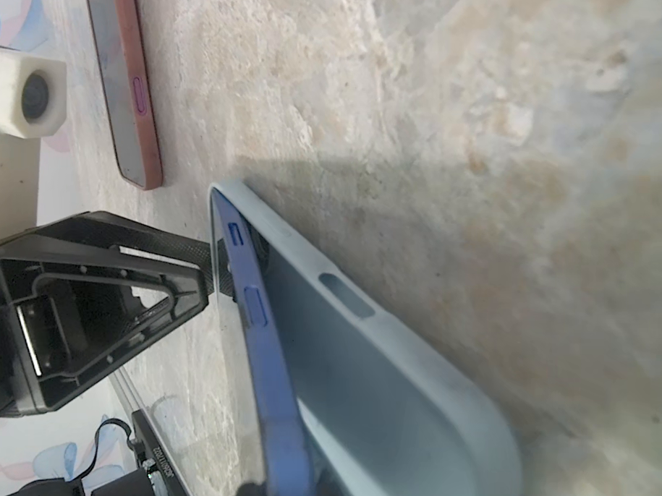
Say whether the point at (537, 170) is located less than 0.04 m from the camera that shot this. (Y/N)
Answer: N.
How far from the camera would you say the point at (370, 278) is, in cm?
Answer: 14 cm.
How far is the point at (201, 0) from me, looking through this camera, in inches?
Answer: Maybe 7 in.
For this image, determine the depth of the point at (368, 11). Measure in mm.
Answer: Estimated at 119 mm.
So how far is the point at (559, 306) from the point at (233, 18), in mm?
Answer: Somewhere around 141 mm.
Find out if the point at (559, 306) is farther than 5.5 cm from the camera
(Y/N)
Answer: Y.
